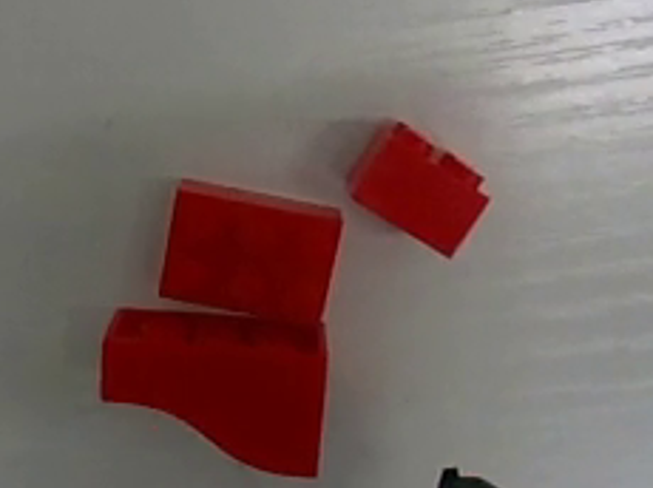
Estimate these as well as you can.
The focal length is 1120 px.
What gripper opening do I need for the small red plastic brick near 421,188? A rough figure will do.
Approx. 12 mm
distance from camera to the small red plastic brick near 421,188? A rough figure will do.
Approx. 148 mm
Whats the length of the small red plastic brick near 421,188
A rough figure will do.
Approx. 17 mm
